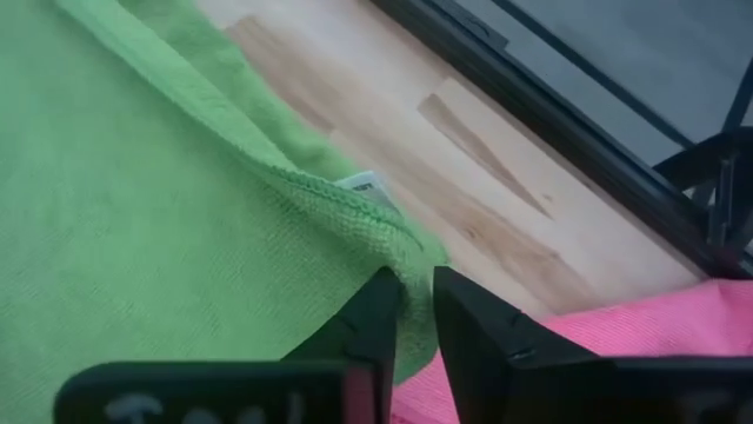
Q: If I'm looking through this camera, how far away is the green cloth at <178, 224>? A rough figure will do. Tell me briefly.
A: Estimated at 17 centimeters.
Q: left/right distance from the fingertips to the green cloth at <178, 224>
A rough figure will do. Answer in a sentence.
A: I'd say 10 centimeters left.
